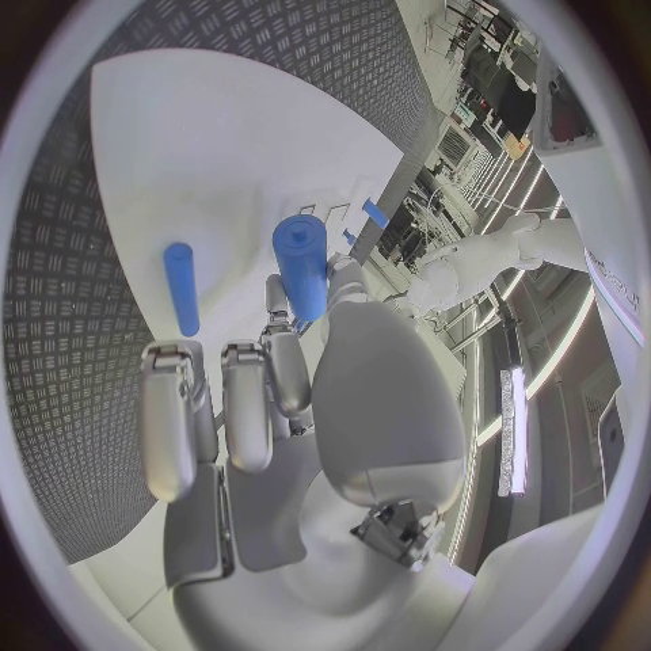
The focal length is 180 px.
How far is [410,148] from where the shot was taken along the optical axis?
0.270 m

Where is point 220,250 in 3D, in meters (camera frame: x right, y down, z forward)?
(-0.064, -0.038, 0.105)

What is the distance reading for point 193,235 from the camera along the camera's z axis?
0.268 feet

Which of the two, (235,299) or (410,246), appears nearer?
(235,299)

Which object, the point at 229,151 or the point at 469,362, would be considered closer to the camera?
the point at 229,151

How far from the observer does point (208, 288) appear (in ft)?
0.382

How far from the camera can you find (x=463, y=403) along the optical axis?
2.212m

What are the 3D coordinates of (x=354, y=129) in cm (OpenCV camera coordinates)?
(3.2, -14.0, 12.7)

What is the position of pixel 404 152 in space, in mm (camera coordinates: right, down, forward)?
(162, -259, 264)

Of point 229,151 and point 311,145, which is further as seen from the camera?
point 311,145

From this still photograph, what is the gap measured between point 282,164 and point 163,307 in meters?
0.105

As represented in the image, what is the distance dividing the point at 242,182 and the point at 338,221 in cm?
16.5

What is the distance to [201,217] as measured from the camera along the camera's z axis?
79 millimetres

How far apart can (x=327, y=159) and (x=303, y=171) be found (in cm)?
2.8

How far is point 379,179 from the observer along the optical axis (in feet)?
0.810

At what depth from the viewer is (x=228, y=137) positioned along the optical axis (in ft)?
0.206

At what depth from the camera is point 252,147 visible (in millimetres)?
76

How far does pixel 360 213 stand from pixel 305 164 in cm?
19.1

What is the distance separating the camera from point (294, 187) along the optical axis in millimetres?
124

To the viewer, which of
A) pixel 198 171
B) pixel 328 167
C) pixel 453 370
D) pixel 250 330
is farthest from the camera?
pixel 453 370

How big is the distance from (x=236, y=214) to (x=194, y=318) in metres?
0.057

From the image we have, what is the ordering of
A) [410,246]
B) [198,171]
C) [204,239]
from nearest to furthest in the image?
[198,171] → [204,239] → [410,246]

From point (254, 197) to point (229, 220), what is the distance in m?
0.019
